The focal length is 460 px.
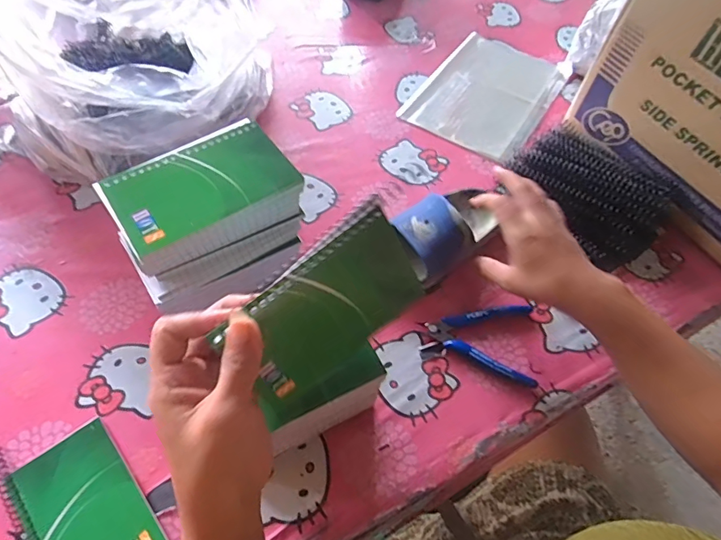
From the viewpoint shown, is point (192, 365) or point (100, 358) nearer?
point (192, 365)

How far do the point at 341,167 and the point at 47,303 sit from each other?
367mm

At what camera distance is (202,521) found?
0.241 meters

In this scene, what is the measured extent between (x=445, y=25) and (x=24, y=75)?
62.6 cm

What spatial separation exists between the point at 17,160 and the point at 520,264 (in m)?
0.618

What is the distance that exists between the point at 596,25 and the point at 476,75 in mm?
174

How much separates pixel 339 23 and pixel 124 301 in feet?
1.926

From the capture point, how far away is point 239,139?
36.9 cm

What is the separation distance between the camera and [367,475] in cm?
39.3

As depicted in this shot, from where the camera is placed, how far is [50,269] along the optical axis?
49.1 cm

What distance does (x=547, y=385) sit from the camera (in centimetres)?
44.2

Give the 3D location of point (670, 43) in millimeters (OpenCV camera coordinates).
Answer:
(329, -240, 487)

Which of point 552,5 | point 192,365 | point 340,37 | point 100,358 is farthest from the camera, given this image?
point 552,5

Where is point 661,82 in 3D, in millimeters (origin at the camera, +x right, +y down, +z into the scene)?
(333, -208, 508)

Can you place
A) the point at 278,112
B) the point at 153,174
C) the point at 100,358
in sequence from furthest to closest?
the point at 278,112 → the point at 100,358 → the point at 153,174

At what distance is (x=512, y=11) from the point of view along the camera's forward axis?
81.7 cm

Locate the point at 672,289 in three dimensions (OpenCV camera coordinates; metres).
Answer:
(0.345, 0.022, 0.508)

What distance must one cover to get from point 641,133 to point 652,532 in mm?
468

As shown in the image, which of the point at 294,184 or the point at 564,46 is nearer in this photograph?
the point at 294,184

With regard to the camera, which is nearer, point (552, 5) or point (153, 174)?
point (153, 174)

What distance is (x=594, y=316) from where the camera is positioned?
401 mm

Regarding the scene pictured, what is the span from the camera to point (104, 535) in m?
0.352

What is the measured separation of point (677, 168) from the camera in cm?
52.5
